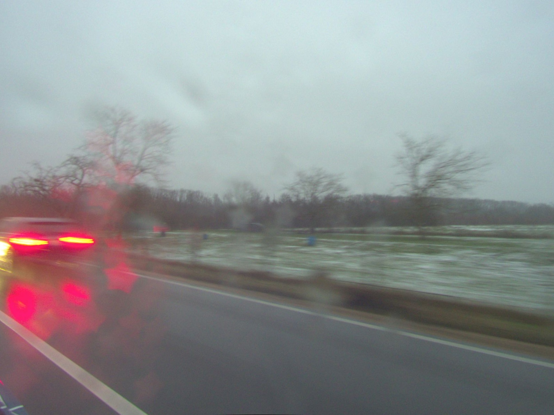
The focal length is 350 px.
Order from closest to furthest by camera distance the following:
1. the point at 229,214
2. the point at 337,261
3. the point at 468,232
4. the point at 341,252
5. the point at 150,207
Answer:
the point at 337,261 < the point at 341,252 < the point at 150,207 < the point at 468,232 < the point at 229,214

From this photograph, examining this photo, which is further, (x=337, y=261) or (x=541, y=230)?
(x=541, y=230)

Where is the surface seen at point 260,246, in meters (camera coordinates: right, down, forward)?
(-1.49, 3.25, 29.87)

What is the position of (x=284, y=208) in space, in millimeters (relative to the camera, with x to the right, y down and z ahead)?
(950, 158, 48660)

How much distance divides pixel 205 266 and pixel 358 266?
24.4 ft

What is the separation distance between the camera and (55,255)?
7.56 metres

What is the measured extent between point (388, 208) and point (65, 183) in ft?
116

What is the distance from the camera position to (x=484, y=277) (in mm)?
13799

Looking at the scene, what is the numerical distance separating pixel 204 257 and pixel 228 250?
487 centimetres

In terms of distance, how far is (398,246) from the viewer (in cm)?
2894

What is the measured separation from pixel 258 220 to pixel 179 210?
139 feet

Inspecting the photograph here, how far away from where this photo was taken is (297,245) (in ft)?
99.0

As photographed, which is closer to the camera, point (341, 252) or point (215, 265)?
point (215, 265)

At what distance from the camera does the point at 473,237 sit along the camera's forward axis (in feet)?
135

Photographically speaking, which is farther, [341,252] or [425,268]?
[341,252]

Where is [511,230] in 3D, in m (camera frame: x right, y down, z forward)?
(25.63, 2.51, 39.10)

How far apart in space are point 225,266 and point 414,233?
114ft

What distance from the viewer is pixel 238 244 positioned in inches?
1258

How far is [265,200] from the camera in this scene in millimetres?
57183

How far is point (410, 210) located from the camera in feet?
121

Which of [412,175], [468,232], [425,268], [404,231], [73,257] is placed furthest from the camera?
[404,231]

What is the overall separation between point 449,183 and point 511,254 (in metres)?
12.6

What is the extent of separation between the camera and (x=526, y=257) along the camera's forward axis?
68.8ft
